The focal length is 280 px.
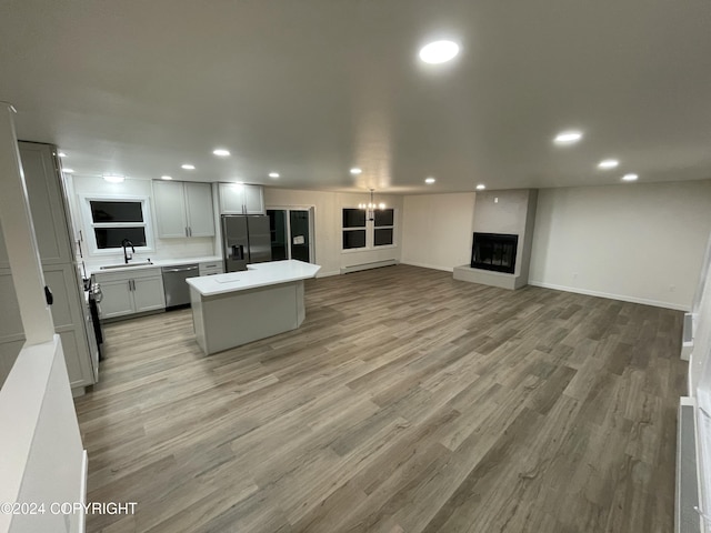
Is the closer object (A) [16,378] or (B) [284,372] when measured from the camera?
(A) [16,378]

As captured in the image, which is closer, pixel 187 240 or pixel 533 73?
pixel 533 73

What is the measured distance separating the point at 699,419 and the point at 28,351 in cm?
427

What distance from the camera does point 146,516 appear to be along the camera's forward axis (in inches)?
65.0

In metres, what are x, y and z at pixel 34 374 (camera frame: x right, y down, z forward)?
(-1.69, 0.57, 1.47)

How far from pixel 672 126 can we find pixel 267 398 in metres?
3.85

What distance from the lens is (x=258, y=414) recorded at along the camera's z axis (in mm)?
2488

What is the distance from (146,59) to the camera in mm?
1136

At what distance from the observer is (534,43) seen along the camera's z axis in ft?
3.32

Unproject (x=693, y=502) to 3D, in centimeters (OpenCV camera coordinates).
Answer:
(170, 119, 141)

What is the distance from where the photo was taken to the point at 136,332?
415cm

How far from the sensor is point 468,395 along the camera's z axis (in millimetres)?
2762

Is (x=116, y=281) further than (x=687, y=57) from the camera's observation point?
Yes

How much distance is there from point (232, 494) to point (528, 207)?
7015 millimetres

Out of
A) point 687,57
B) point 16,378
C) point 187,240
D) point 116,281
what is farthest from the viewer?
point 187,240

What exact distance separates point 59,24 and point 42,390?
1.53 metres

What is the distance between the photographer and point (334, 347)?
373 centimetres

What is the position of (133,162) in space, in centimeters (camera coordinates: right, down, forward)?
(-270, -126, 341)

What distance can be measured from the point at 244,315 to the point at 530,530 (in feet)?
11.2

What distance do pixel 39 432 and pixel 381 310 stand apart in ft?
14.3

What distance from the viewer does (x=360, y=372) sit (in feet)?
10.3

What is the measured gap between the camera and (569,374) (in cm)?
313

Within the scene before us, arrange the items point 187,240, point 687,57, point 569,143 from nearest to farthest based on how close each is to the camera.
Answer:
point 687,57 → point 569,143 → point 187,240
